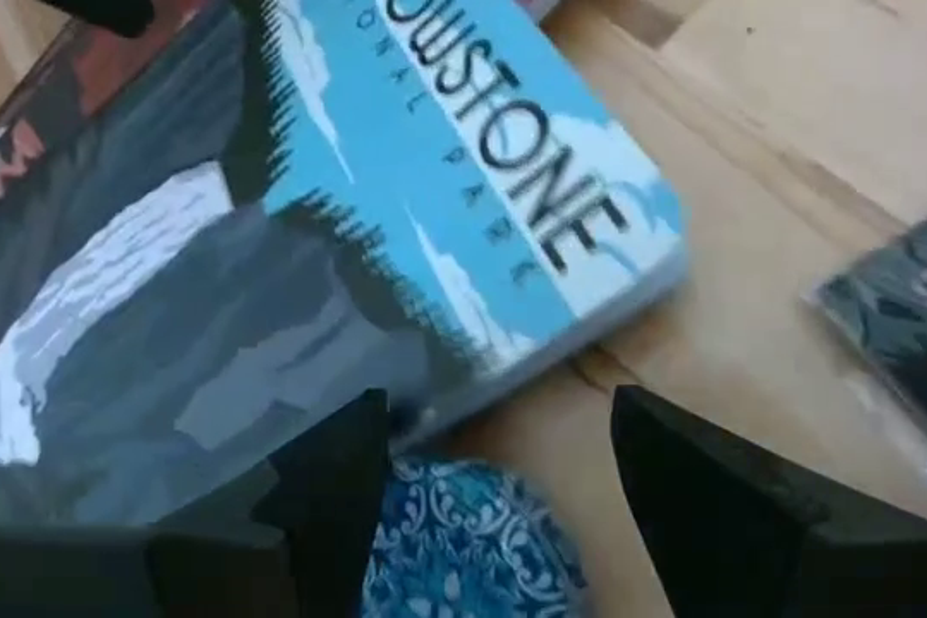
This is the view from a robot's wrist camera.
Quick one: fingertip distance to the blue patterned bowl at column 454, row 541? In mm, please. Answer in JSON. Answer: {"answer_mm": 26}
